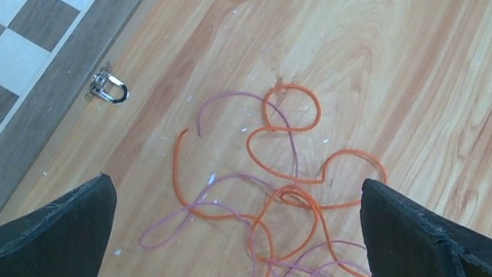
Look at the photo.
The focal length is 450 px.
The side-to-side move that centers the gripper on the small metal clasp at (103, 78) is 8.2 cm left.
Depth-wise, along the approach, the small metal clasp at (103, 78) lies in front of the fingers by 11.5 cm.
